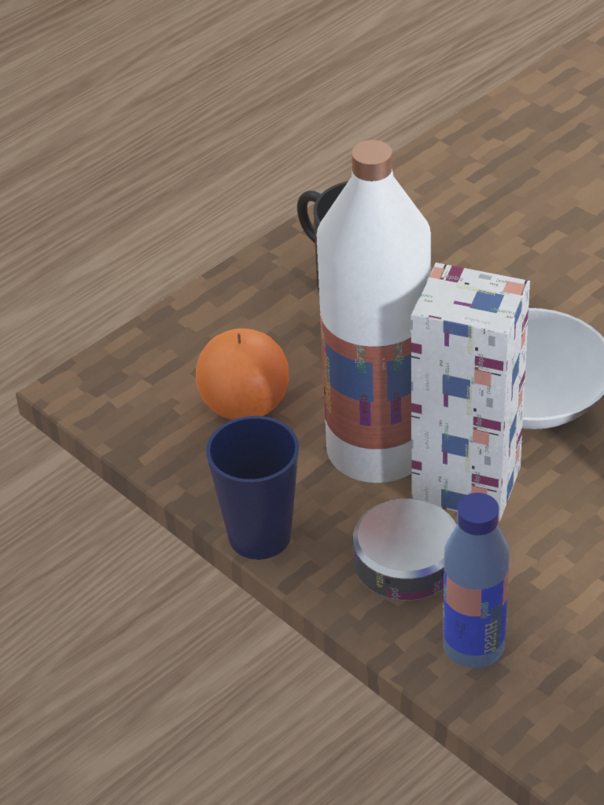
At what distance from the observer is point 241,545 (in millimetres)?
1588

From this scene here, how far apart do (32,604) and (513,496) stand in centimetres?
105.3

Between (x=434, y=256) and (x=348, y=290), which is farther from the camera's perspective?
(x=434, y=256)

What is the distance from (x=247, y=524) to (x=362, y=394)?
5.53 inches

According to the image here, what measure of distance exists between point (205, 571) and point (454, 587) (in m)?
1.135

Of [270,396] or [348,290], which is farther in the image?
[270,396]

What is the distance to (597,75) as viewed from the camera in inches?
81.12

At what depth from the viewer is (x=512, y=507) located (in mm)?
1626

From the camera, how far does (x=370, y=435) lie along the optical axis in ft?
5.295

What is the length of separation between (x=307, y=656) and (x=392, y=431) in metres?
0.892

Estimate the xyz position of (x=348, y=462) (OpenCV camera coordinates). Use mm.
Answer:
(39, 50, 1647)

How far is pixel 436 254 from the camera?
1.863m

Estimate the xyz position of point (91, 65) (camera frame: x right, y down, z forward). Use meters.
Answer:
(-0.363, -0.582, 3.402)

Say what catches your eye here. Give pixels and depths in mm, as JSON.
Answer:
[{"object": "can", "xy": [402, 549], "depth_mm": 1552}, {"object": "bottle", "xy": [475, 584], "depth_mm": 1440}]

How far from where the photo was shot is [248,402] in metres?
1.669

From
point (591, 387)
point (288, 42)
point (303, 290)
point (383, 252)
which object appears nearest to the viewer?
point (383, 252)

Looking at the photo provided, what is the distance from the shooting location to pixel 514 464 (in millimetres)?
1626

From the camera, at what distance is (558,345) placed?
5.704 feet
